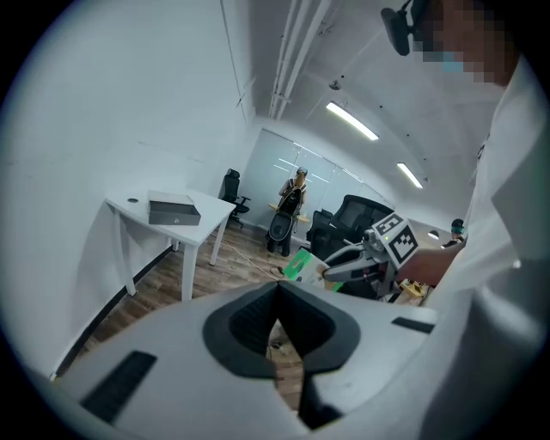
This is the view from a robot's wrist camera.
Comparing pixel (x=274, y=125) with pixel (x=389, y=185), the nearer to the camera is pixel (x=274, y=125).
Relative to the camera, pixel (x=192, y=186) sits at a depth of 1.34 metres.
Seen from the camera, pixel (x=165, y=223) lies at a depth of 0.46 metres.
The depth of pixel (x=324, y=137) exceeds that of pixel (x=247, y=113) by 0.91 metres.
